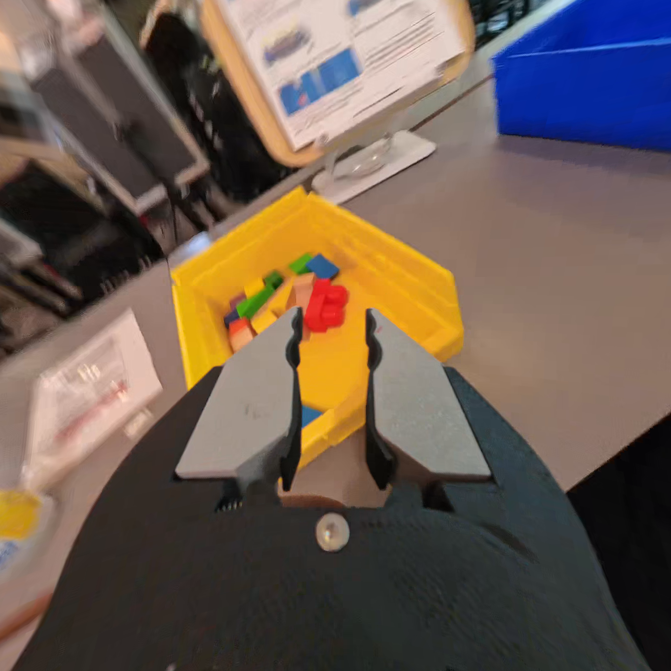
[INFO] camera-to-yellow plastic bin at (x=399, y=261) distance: 25 cm
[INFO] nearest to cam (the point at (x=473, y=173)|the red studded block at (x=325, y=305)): the red studded block at (x=325, y=305)
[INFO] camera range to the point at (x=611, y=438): 20 cm
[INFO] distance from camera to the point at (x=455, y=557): 5 cm
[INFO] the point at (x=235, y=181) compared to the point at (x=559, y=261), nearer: the point at (x=559, y=261)
